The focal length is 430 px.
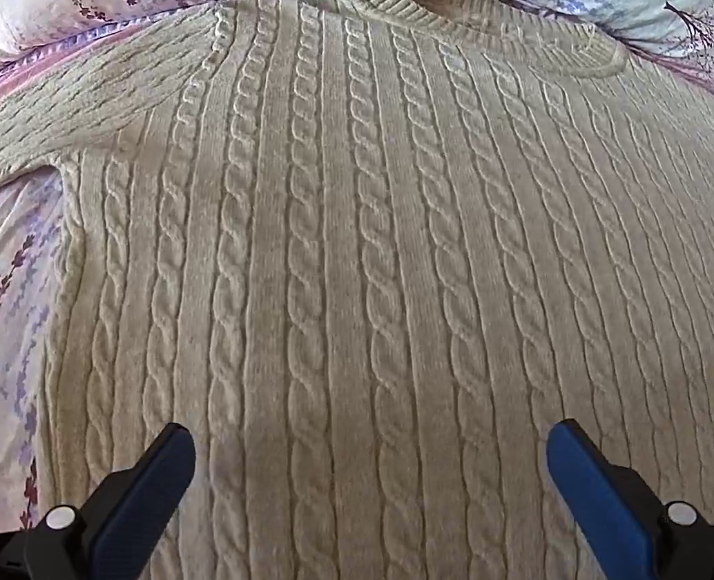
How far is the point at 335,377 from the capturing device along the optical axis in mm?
129

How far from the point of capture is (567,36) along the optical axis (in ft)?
0.861

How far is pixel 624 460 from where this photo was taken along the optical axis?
0.388ft

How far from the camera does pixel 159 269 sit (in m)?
0.146

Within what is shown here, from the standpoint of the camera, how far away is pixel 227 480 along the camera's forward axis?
112 millimetres

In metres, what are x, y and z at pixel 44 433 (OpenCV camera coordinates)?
(-0.109, 0.047, 0.111)

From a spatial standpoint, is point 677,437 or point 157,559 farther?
point 677,437

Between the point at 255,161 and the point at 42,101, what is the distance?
0.633 ft

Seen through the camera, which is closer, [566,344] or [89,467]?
[89,467]

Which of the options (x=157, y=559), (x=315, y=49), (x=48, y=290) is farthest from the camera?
(x=315, y=49)

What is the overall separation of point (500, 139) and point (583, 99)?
0.085 m

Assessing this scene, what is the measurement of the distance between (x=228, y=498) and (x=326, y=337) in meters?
0.060

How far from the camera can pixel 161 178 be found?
16.1 centimetres

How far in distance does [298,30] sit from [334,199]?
0.493 feet

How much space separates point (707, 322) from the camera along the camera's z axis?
14.7 centimetres

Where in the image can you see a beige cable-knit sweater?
[375, 287]

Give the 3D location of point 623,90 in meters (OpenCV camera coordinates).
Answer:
(0.185, -0.144, 0.232)

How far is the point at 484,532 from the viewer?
109 millimetres
